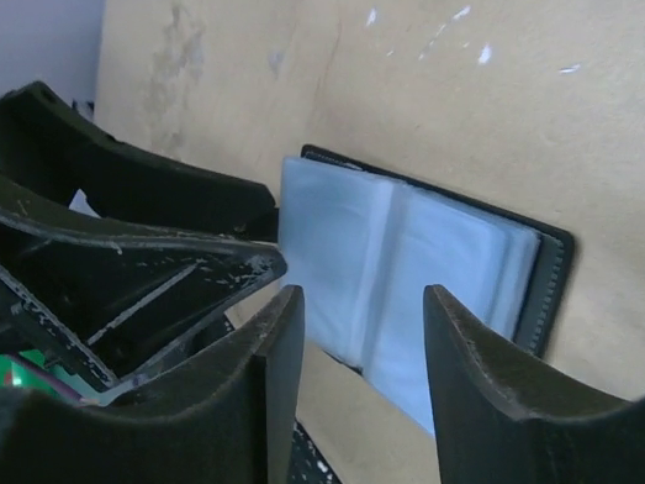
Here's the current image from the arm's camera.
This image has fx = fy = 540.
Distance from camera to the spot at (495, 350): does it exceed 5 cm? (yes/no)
Yes
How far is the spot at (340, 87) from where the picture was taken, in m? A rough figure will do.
Depth: 0.27 m.
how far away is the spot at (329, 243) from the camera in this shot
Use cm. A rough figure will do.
Approximately 26 cm.
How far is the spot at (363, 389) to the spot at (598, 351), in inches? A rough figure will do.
5 in
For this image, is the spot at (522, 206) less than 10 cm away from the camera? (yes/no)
No
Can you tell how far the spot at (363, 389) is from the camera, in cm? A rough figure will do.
About 27 cm.
